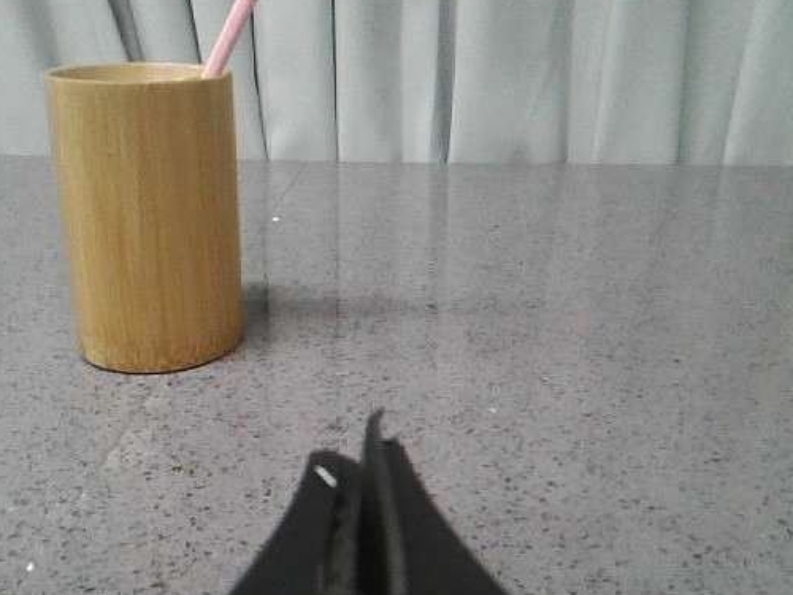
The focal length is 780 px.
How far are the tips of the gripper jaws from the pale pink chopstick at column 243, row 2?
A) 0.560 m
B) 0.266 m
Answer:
B
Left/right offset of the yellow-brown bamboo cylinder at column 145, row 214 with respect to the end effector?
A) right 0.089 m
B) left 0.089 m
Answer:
B
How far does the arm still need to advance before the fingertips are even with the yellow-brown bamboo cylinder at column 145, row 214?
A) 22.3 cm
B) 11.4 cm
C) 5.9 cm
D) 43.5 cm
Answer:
A
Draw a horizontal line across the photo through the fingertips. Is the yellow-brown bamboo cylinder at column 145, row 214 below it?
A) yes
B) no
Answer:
B
